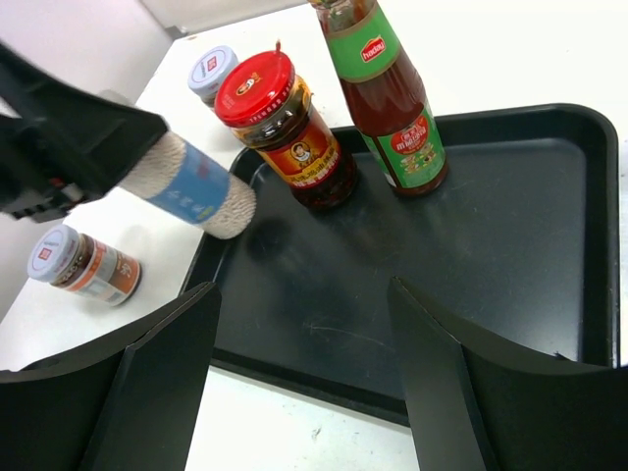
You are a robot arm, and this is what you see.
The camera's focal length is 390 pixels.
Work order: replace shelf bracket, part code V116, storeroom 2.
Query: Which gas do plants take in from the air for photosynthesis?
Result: Carbon dioxide
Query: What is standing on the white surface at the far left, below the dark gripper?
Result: It is a small jar with a pale lid and an orange and white label.
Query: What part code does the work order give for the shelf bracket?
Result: V116
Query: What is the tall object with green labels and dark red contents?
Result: A bottle of sauce
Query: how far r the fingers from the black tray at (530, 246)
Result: 195 mm
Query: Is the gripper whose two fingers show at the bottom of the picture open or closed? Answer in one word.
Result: Open
